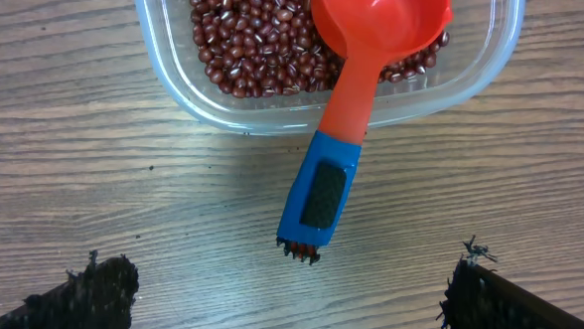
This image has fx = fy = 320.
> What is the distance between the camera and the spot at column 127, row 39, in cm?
19.3
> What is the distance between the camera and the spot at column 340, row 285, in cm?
24.8
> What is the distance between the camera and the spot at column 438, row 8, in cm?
14.3
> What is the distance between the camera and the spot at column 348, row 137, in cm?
13.4
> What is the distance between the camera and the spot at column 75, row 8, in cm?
18.7
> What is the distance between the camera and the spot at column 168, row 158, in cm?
21.4
